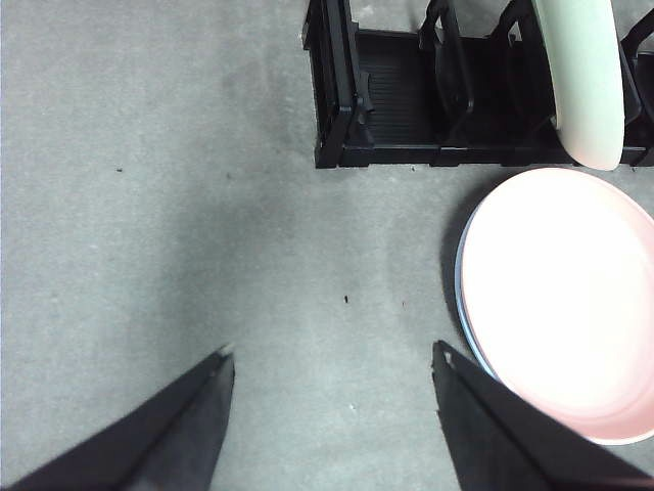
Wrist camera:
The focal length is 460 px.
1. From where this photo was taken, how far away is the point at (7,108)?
317 millimeters
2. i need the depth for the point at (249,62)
369 millimeters
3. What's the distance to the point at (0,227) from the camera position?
295 millimeters
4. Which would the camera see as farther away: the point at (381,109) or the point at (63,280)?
the point at (381,109)
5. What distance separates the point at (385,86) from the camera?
383 millimeters
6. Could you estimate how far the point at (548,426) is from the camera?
80 millimeters
